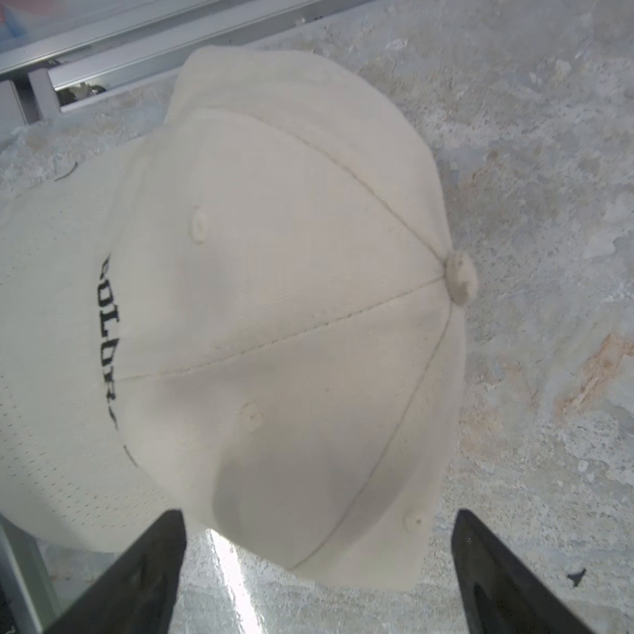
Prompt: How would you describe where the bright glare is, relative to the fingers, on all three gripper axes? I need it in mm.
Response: 47 mm left; 104 mm down; 49 mm forward

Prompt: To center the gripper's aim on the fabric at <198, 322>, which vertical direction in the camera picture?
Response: up

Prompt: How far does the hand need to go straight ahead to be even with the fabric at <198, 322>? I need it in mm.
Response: about 32 mm

